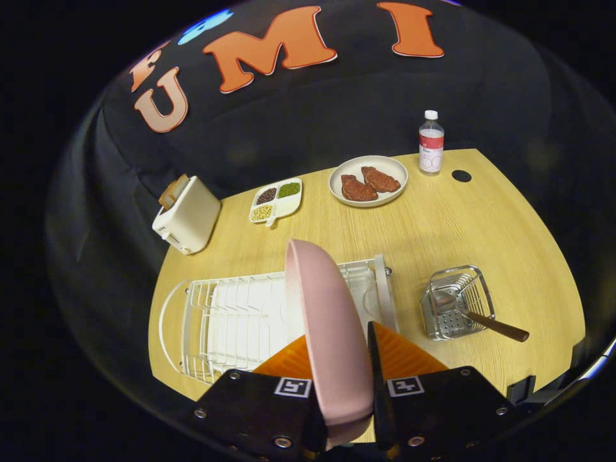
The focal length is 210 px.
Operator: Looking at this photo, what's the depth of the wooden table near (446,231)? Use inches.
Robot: 13.2 in
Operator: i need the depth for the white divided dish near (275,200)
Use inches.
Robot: 21.8 in
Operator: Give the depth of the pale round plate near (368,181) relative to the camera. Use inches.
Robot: 18.9 in
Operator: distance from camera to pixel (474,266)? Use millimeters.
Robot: 193 mm
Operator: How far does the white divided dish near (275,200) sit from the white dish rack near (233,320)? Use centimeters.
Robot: 35.2 cm
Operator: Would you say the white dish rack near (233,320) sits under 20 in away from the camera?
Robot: yes
